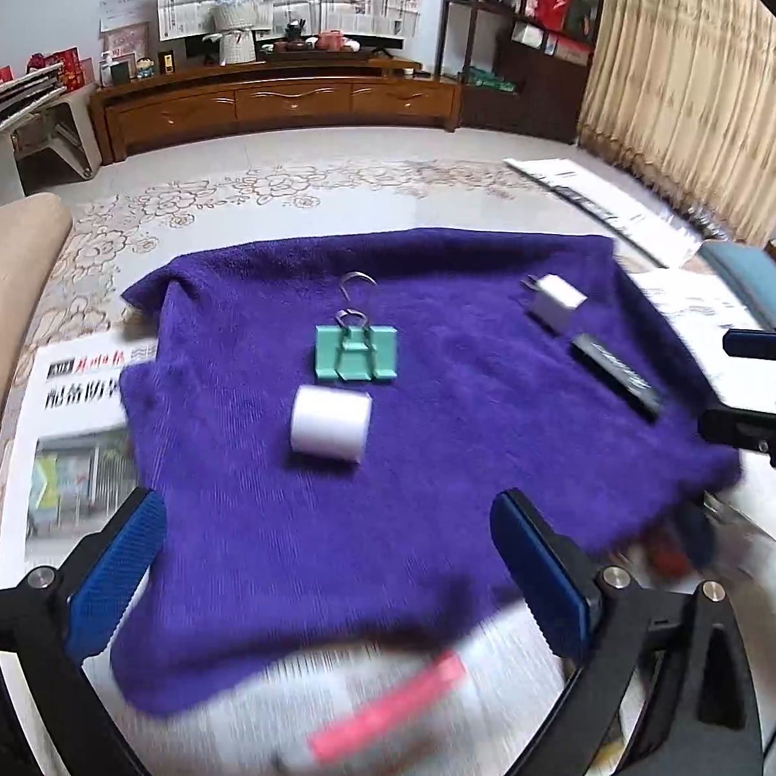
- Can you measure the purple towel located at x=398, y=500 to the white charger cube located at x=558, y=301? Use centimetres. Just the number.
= 16.7
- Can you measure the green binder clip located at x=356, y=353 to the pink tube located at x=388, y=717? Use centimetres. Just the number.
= 16.8
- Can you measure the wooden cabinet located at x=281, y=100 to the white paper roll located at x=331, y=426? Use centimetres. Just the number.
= 192.9
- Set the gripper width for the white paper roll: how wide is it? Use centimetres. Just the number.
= 3.3
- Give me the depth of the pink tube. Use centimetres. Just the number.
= 10.5
